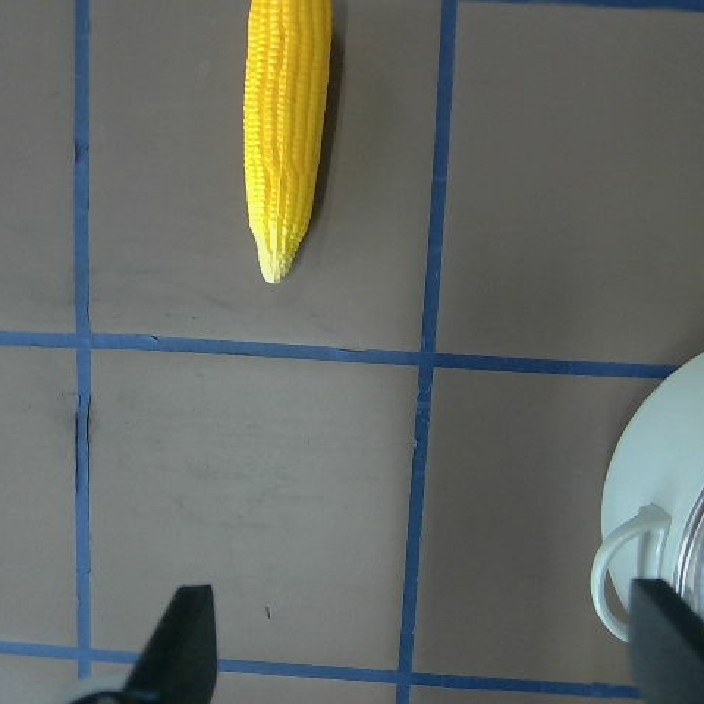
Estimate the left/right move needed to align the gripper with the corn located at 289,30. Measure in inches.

That's 2.2 in to the left.

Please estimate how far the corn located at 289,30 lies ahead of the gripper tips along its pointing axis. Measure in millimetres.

Around 267 mm forward.

